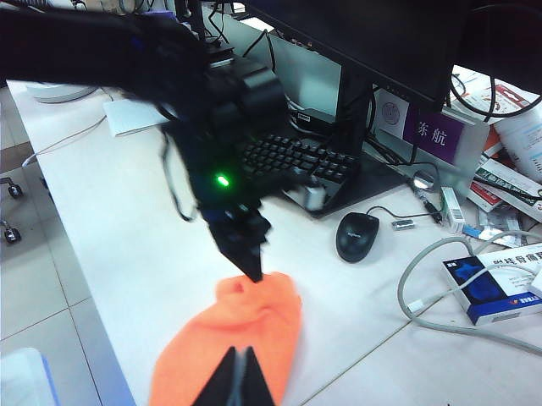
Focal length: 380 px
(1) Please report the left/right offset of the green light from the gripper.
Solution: left 4.8 cm
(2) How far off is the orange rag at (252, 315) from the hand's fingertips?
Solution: 44.5 cm
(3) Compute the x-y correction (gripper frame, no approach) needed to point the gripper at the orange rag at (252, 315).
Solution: left 2.9 cm; down 32.4 cm
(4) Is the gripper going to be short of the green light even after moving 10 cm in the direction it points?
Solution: yep
